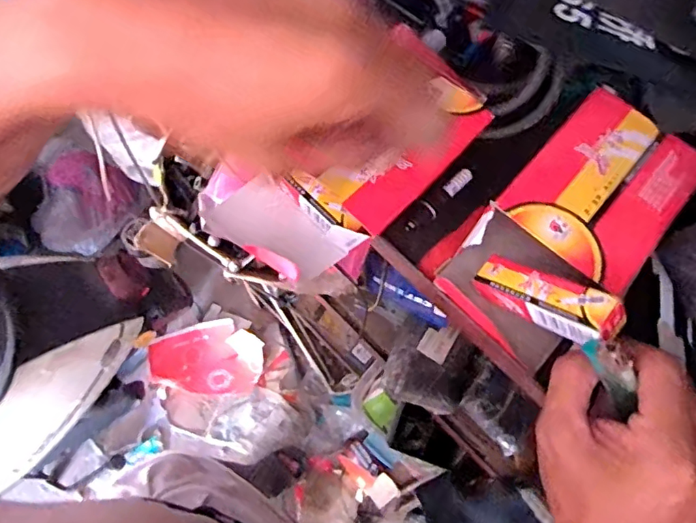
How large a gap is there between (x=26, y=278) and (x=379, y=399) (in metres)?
0.749

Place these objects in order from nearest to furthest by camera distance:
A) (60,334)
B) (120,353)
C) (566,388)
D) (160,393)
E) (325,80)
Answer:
(325,80)
(566,388)
(60,334)
(120,353)
(160,393)

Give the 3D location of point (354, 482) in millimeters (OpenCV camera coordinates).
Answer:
(17, 598, 1418)

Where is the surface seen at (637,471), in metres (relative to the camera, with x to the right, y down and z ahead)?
(0.145, 0.105, 0.262)

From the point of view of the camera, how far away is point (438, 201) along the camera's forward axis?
36.7 centimetres

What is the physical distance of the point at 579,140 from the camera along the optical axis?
34.0cm

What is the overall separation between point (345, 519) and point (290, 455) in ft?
0.737

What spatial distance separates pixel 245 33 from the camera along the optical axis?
0.587 feet

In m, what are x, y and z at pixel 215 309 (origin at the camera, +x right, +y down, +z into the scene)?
(-0.413, 0.149, 1.618)

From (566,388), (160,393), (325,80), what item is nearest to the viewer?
(325,80)

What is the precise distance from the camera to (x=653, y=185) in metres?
0.330

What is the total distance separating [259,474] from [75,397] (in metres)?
0.602

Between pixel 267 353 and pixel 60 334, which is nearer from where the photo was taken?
pixel 60 334

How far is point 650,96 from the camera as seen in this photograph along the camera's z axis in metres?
0.346

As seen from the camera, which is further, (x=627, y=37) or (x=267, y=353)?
(x=267, y=353)

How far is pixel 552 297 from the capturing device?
301 millimetres

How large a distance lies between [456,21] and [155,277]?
0.953m

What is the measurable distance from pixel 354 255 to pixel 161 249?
111.4 centimetres

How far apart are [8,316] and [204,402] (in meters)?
0.769

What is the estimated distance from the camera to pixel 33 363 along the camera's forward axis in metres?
0.932

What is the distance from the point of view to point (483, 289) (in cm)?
33.6

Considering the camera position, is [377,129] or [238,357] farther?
[238,357]

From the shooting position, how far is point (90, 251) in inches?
62.18
